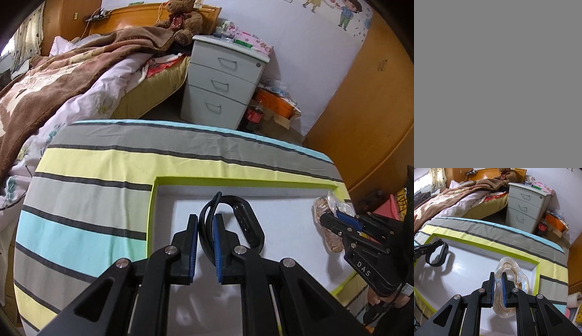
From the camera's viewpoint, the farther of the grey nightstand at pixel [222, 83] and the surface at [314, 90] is the surface at [314, 90].
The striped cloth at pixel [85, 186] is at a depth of 142 millimeters.
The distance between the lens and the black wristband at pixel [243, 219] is 137 millimeters.
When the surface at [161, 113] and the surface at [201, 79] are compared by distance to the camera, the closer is the surface at [201, 79].
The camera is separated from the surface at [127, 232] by 130 millimeters.
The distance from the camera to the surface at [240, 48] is 572 millimeters.
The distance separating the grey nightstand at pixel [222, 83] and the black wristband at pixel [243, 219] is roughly 821 millimeters.
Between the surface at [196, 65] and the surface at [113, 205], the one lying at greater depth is the surface at [196, 65].
